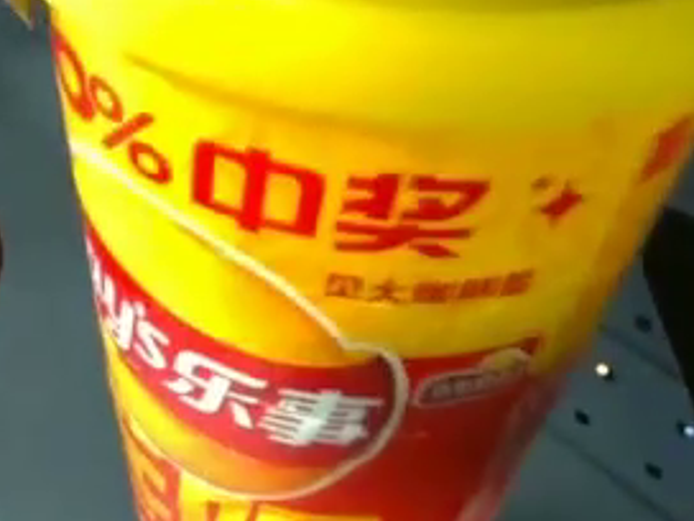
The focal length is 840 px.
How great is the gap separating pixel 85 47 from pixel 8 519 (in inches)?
8.58

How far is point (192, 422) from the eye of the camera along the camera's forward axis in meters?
0.088

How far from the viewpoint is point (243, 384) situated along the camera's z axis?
7.8 centimetres

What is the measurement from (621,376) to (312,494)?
0.605ft

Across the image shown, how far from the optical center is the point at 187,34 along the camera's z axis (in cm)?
5.0

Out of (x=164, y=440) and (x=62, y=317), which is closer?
(x=164, y=440)

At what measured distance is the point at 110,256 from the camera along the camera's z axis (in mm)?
77

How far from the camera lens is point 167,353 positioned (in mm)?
81

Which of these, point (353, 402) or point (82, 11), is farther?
point (353, 402)

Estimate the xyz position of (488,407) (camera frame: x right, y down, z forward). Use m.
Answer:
(0.013, 0.014, 0.083)

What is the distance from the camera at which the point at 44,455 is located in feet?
0.835

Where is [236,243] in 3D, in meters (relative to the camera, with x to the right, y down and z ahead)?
(-0.009, -0.001, 0.065)

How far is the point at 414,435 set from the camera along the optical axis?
3.30 inches

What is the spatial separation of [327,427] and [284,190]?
1.19 inches

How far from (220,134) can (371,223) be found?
0.013 m

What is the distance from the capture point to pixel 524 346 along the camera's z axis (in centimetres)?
7.6

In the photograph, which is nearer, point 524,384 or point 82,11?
point 82,11
